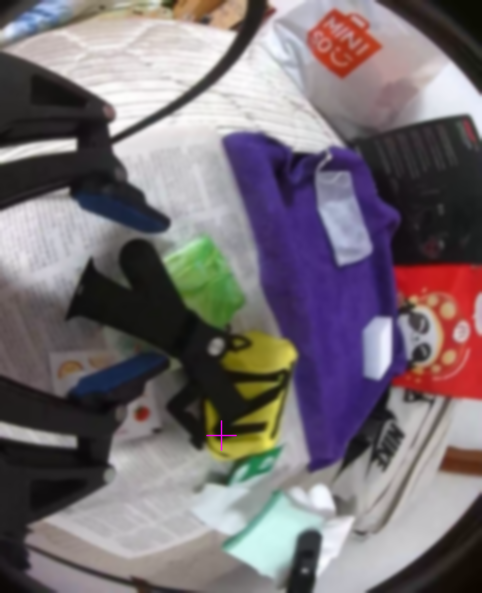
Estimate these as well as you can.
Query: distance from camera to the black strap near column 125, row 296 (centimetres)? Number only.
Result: 10.4
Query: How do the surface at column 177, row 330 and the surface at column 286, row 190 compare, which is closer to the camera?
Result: surface at column 177, row 330
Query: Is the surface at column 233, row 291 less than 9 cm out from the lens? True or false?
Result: false
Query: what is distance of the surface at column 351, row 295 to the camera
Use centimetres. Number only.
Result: 24.4
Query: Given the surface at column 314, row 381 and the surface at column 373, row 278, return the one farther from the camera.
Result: surface at column 373, row 278
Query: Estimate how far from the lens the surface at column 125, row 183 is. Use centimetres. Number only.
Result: 7.8
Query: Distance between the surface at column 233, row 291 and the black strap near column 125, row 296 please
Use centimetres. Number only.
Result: 6.3
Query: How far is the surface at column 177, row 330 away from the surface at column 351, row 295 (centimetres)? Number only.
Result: 21.8
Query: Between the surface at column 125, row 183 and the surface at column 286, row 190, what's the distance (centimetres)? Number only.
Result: 14.6
